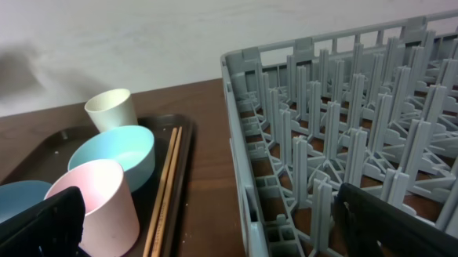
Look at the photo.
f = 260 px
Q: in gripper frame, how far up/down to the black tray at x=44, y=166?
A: 189mm down
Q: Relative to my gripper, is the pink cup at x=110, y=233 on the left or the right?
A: left
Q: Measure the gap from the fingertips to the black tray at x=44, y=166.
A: 440mm
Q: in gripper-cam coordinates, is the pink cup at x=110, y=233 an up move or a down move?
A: down
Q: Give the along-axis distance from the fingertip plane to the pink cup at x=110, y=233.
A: 91mm
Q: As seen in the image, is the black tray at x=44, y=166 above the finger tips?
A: yes
